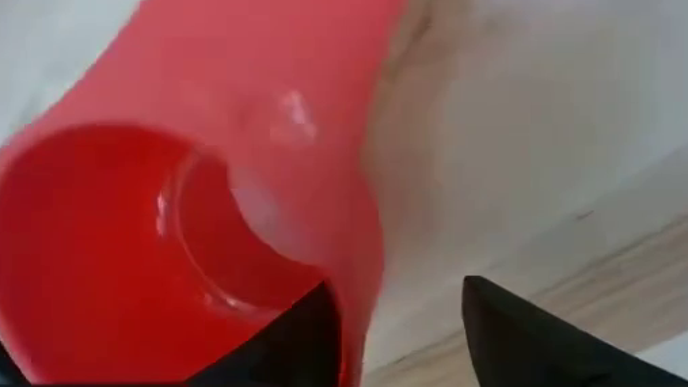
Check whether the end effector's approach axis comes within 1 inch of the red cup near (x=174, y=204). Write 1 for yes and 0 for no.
0
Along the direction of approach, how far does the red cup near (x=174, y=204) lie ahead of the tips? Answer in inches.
1.1
